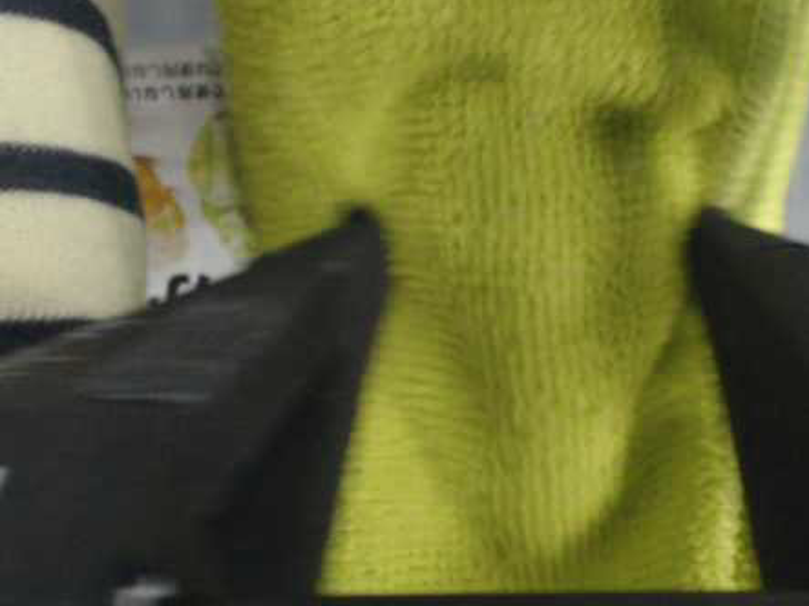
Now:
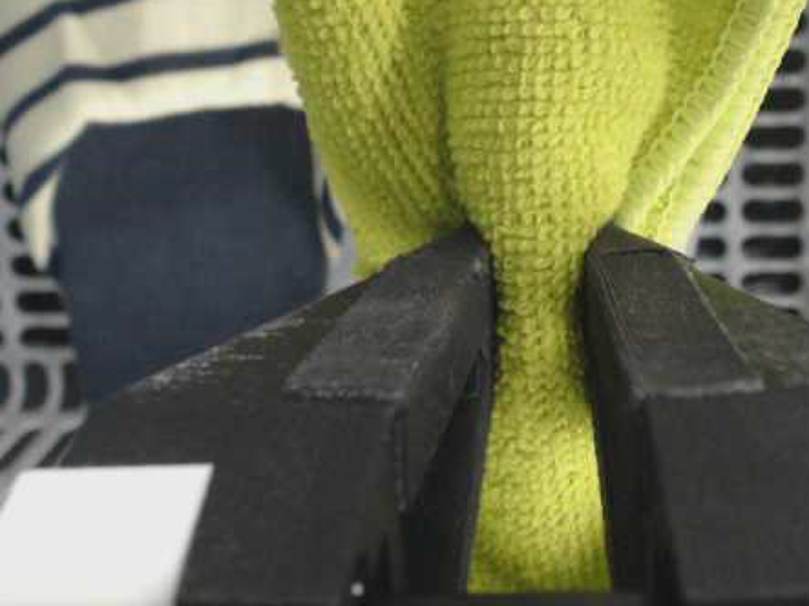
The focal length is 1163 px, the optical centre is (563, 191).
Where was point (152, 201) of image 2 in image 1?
out of view
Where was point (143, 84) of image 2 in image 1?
out of view
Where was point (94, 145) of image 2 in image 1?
out of view
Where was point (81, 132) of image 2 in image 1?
out of view
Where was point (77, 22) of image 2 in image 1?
out of view
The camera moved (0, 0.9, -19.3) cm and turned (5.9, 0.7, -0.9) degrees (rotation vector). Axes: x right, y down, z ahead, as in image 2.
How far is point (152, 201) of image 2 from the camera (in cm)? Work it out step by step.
Match in image 1: out of view, so can't triangulate
Depth: about 34.7 cm
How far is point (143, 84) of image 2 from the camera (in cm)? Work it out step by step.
Match in image 1: out of view, so can't triangulate
Depth: about 32.8 cm
